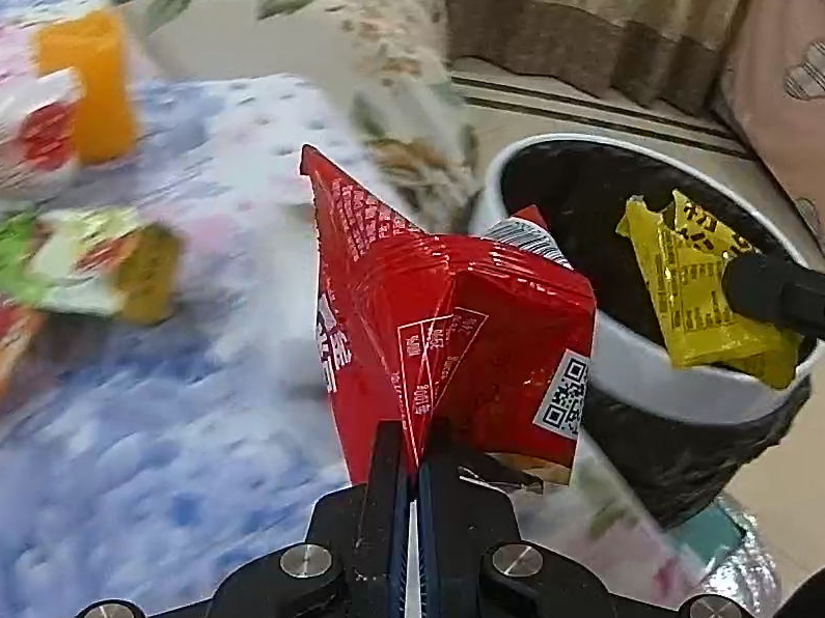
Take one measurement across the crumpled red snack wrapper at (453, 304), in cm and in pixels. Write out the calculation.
Physical span ≈ 5.7 cm
Edges: (320, 316), (591, 293)
Apparent span = √((591 - 320)² + (316 - 293)²) = 272 px
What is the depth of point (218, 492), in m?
0.201
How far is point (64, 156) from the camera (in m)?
0.282
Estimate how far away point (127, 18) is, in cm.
61.4
